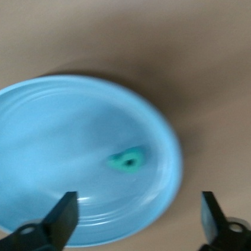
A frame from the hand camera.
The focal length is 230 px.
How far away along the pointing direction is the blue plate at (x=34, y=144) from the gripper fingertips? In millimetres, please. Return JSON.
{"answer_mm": 51}

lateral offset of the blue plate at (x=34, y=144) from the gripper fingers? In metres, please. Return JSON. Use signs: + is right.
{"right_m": -0.102}

